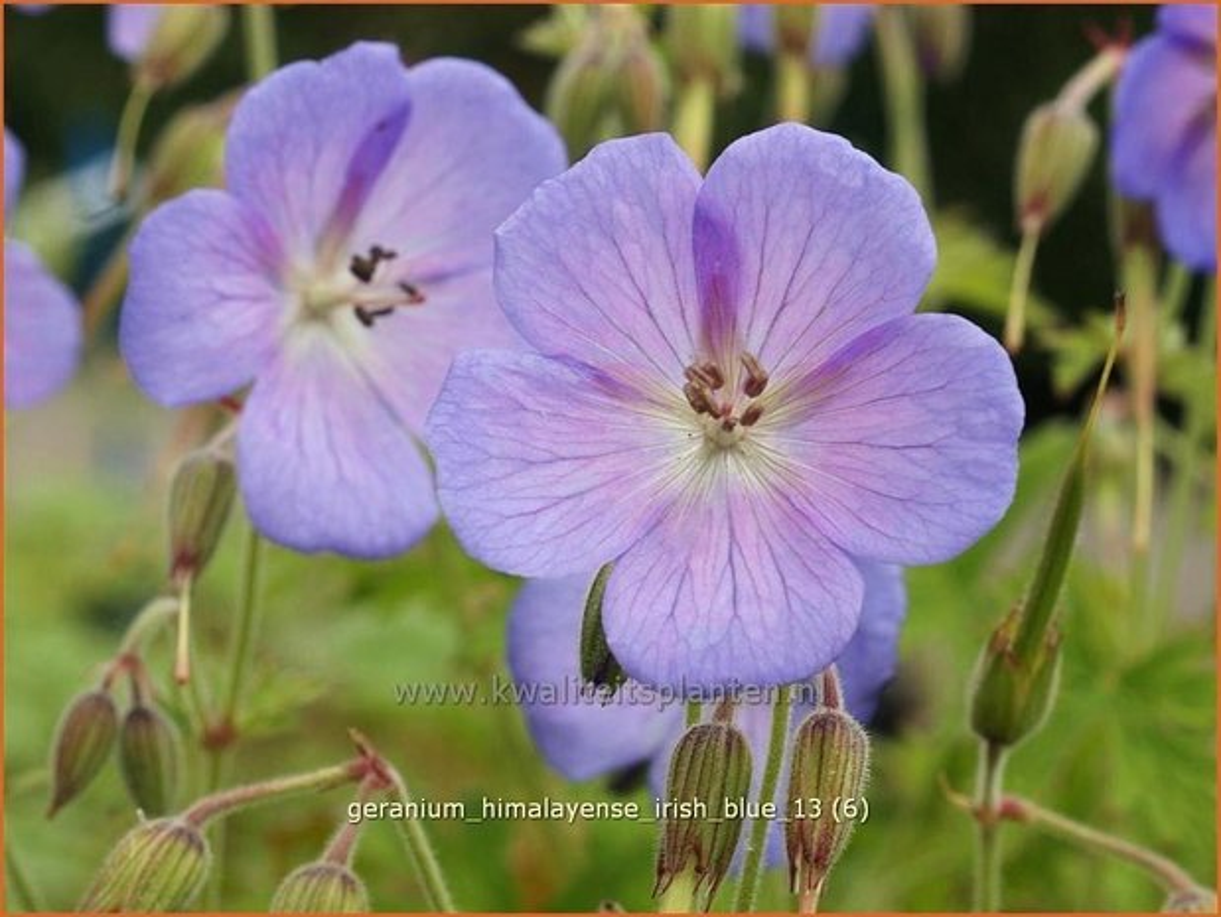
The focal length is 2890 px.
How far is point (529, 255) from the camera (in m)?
0.237
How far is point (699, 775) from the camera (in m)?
0.232
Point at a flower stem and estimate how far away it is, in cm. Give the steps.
Location: (764, 799)
Opposite edges: (742, 912), (788, 687)
Apparent span = √((788 - 742)² + (912 - 687)²) = 230 px
True span ≈ 1.9 cm
Depth = focal length · true span / apparent span = 2890 · 1.9 / 230 = 23.9 cm
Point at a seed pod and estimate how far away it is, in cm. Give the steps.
Location: (823, 793)
Opposite edges: (805, 890), (839, 710)
Apparent span = √((839 - 805)² + (890 - 710)²) = 183 px
True span ≈ 1.5 cm
Depth = focal length · true span / apparent span = 2890 · 1.5 / 183 = 23.7 cm
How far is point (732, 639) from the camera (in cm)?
23.1
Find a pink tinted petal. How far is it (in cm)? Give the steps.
Location: (805, 247)
Opposite edges: (701, 294), (918, 196)
Apparent span = √((918 - 701)² + (294 - 196)²) = 238 px
True span ≈ 2.0 cm
Depth = focal length · true span / apparent span = 2890 · 2.0 / 238 = 24.3 cm
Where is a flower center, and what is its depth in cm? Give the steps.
Location: (361, 290)
Opposite edges: (302, 298), (417, 286)
Apparent span = √((417 - 302)² + (298 - 286)²) = 116 px
True span ≈ 1.2 cm
Depth = focal length · true span / apparent span = 2890 · 1.2 / 116 = 29.9 cm
